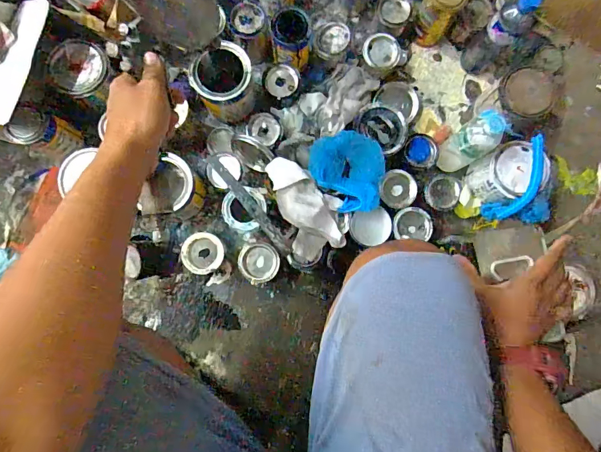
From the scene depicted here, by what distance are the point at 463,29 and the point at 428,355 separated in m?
0.724

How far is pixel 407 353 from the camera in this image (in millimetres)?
340

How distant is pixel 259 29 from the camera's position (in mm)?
724

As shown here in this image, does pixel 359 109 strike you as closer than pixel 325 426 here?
No

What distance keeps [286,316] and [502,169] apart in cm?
48.2

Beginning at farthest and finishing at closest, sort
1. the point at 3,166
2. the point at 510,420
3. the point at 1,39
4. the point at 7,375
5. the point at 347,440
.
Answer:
the point at 3,166 > the point at 1,39 > the point at 510,420 > the point at 347,440 > the point at 7,375

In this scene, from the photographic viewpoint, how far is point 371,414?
1.199ft

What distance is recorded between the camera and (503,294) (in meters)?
0.512

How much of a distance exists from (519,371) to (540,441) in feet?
0.259

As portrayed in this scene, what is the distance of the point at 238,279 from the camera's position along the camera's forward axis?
31.01 inches

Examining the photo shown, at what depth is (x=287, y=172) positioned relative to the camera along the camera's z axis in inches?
27.91

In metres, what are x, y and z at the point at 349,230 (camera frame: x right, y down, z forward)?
(0.091, 0.008, 0.731)

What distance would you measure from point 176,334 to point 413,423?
55.0cm

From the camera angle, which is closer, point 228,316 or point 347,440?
point 347,440

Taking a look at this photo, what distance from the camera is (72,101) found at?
27.43 inches

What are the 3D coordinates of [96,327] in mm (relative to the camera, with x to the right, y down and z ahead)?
(-148, 73, 294)

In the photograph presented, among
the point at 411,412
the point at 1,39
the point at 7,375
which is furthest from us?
the point at 1,39

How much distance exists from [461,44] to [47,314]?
2.793ft

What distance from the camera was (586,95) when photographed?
860mm

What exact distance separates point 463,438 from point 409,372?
78 millimetres

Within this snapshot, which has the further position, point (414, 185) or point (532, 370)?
point (414, 185)

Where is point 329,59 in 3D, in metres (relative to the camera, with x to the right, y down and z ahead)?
(0.056, -0.321, 0.756)

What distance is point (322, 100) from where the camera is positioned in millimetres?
764
